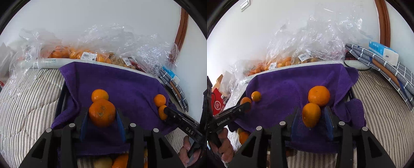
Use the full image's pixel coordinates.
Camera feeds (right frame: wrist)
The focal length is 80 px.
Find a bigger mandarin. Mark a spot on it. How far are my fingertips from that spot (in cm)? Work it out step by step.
Where the fingertips would meet: pixel (312, 110), depth: about 12.9 cm
Bigger mandarin: pixel (319, 95), depth: about 14.0 cm
Forward = object depth - fingertip depth = 14.0 - 12.9 = 1.1 cm
Right of the fingertips: about 1.2 cm
Down from the fingertips: about -2.3 cm
Straight-line distance = sqrt(forward^2 + right^2 + down^2) = sqrt(1.1^2 + 1.2^2 + (-2.3)^2) = 2.8 cm
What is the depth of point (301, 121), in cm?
14.0
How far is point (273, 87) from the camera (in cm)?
23.7
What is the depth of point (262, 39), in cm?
32.3
